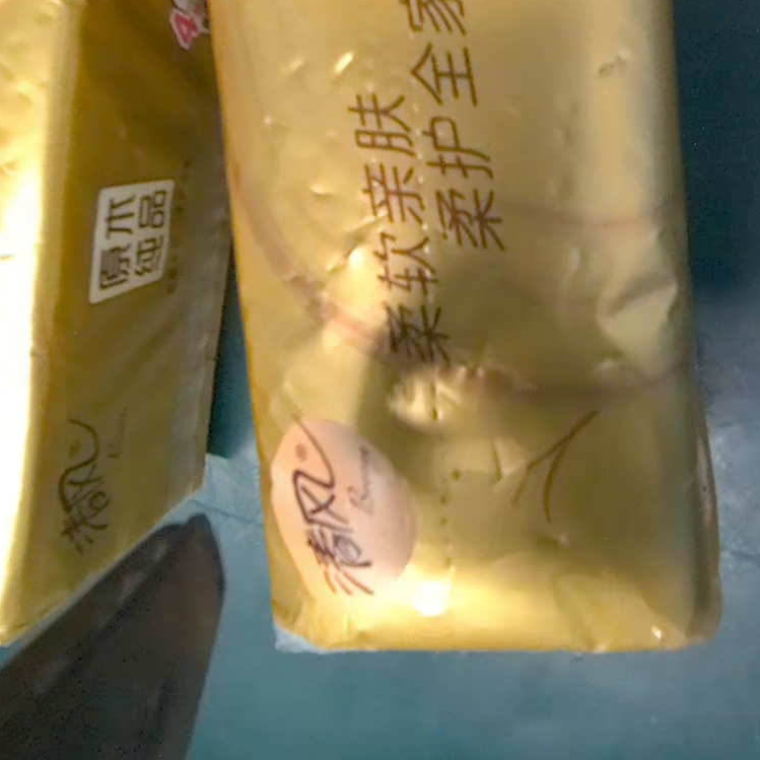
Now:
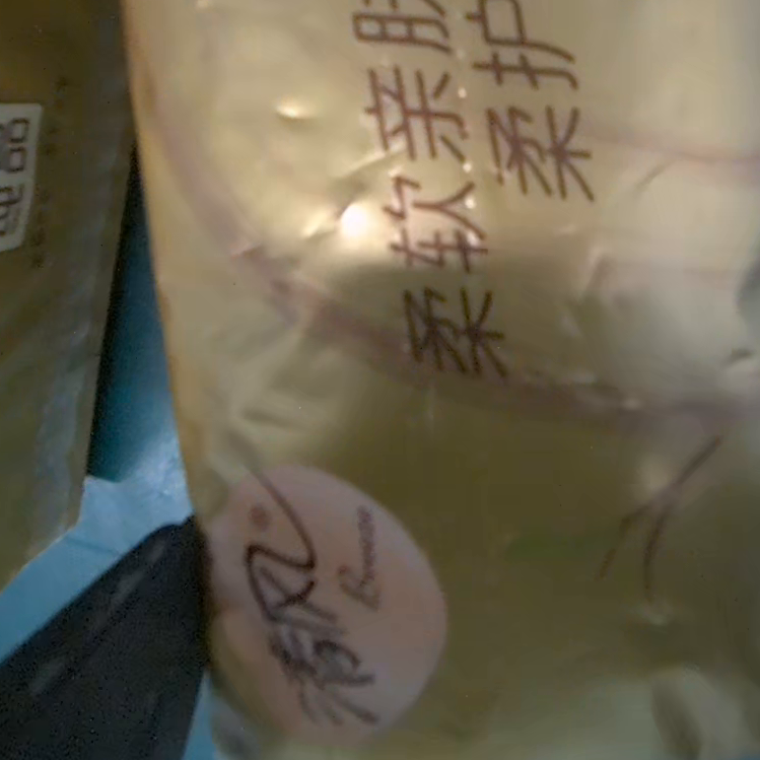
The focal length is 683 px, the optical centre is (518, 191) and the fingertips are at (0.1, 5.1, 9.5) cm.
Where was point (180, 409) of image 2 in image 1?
[254, 382]
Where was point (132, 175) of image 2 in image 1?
[228, 228]
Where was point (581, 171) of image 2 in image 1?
[496, 231]
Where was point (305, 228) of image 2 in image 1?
[328, 264]
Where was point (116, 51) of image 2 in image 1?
[218, 144]
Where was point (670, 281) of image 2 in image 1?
[556, 304]
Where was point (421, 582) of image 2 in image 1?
[400, 500]
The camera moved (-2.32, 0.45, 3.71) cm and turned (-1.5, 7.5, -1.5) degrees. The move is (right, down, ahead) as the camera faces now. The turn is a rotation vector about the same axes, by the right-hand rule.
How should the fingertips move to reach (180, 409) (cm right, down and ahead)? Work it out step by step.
Same point in image 1: (254, 382)
Lens distortion: small, but non-square pixels can throw off triangulation
Depth by eye ~ 8.4 cm
Right of the camera ~ -4.2 cm
Down from the camera ~ 2.5 cm
From the fingertips = (right, down, depth) - fingertips = (-4.2, 2.5, 8.4) - (0.1, 5.1, 9.5) = (-4.3, -2.6, -1.1) cm
Would closing now pinch that exact spot? no
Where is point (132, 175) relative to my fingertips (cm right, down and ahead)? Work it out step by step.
Same point in image 1: (228, 228)
Lens distortion: small, but non-square pixels can throw off triangulation
Depth by eye ~ 15.5 cm
Right of the camera = (x - centre x) * depth / focal length = (132 - 518) * 15.5 / 683 = -8.8 cm
Down from the camera = (y - centre y) * depth / focal length = (175 - 191) * 15.5 / 683 = -0.4 cm
From the fingertips = (right, down, depth) - fingertips = (-8.8, -0.4, 15.5) - (0.1, 5.1, 9.5) = (-8.9, -5.5, 6.0) cm
Would closing now pinch that exact spot? no
